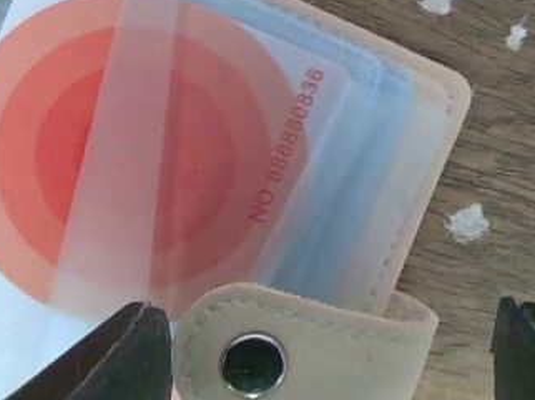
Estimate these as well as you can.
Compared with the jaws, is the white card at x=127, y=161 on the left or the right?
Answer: Left.
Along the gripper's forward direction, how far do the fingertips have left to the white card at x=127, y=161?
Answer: 1.7 cm.
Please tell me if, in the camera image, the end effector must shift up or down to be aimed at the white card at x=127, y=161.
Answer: Up.
